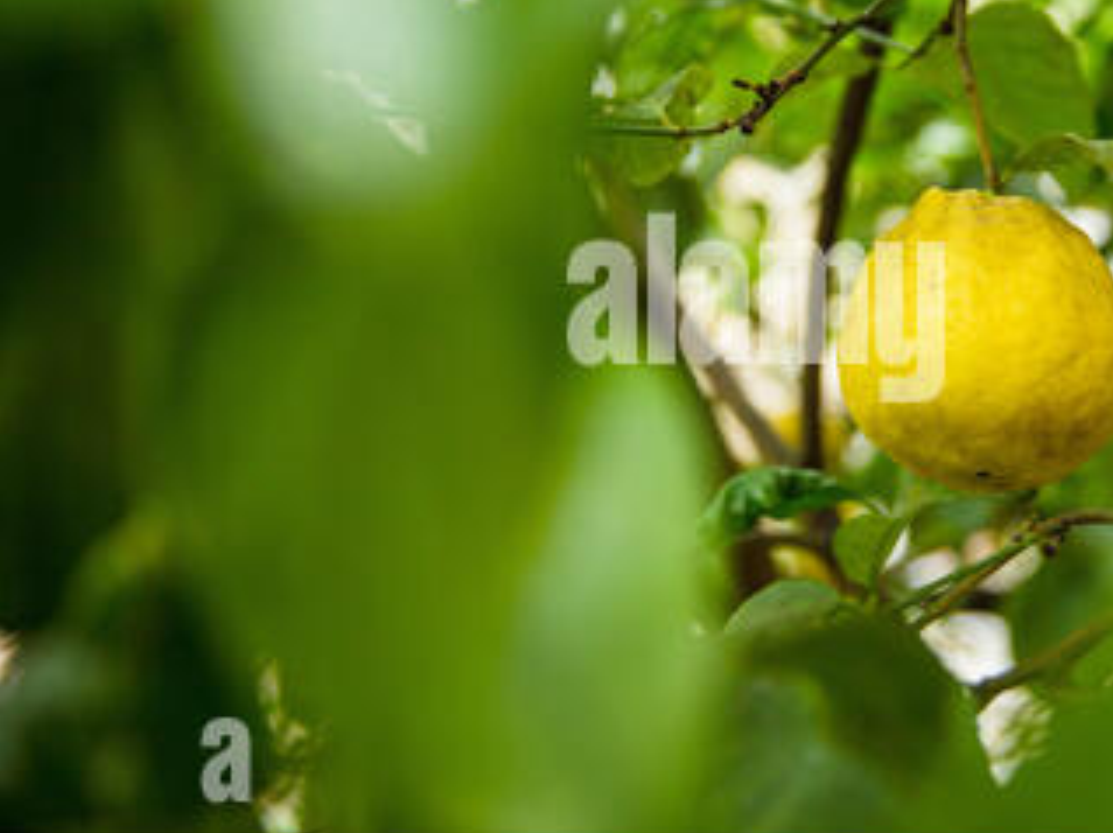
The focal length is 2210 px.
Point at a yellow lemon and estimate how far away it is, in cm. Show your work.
Pixel: (988, 344)
Edges: (904, 222), (1072, 467)
Span in pixels = sqrt((1072 - 904)^2 + (467 - 222)^2) = 297 px
True span ≈ 8.2 cm
Depth = focal length * true span / span in pixels = 2210 * 8.2 / 297 = 61.0 cm
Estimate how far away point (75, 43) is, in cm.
35.3
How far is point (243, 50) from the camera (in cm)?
34.1
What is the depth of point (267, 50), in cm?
33.9
